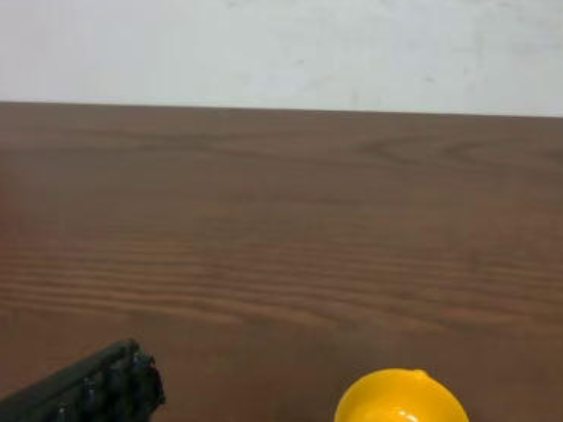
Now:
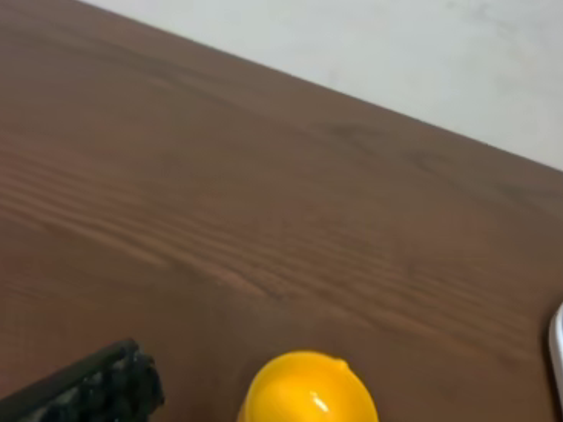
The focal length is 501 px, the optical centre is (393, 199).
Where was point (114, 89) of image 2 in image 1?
[160, 173]
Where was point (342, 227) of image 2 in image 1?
[397, 240]
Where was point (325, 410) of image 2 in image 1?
[416, 421]
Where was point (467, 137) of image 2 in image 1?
[501, 115]
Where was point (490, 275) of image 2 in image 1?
[556, 245]
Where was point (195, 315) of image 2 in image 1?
[277, 360]
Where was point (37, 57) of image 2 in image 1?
[90, 166]
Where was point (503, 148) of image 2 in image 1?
[541, 114]
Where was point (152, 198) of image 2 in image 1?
[215, 262]
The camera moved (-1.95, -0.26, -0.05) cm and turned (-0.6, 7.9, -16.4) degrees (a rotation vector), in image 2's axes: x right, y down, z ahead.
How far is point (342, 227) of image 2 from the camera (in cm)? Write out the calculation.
In image 1: (397, 240)
Lens distortion: small
With the camera's turn undone = (397, 240) rotated by (0.6, -7.9, 16.4) degrees = (317, 225)
Shift in x = 317 - 342 = -25 px
Pixels from centre = 317 - 393 = -76 px
Depth = (focal length × move right - pixels from centre × move ahead) / shift = (501 × (-1.95) - (-76) × (-0.05)) / (-25) = (-976.95 - 3.8) / (-25) = -980.75 / (-25) = 39.2 cm
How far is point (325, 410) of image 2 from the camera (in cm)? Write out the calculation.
In image 1: (416, 421)
Lens distortion: small
With the camera's turn undone = (416, 421) rotated by (0.6, -7.9, 16.4) degrees = (284, 405)
Shift in x = 284 - 325 = -41 px
Pixels from centre = 284 - 393 = -109 px
Depth = (focal length × move right - pixels from centre × move ahead) / shift = (501 × (-1.95) - (-109) × (-0.05)) / (-41) = (-976.95 - 5.45) / (-41) = -982.4 / (-41) = 24.0 cm
